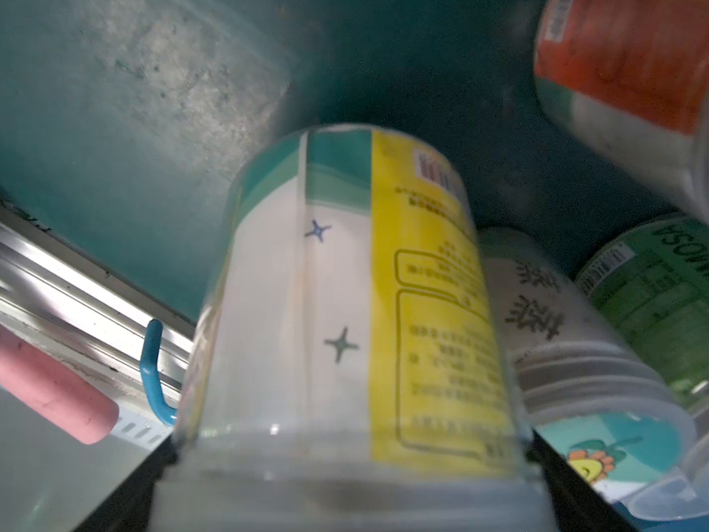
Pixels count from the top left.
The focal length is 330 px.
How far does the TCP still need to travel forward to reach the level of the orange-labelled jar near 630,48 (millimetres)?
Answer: The orange-labelled jar near 630,48 is 34 millimetres ahead.
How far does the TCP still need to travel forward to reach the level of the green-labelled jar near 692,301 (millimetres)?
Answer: The green-labelled jar near 692,301 is 50 millimetres ahead.
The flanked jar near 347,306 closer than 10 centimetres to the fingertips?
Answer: Yes.
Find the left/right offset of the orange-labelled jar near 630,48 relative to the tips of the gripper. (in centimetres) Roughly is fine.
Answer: Should be 7 centimetres to the right.
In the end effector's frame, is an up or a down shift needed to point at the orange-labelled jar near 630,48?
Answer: It's up in the gripper's frame.
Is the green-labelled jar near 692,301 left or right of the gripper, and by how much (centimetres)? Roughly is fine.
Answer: About 14 centimetres to the right, I think.
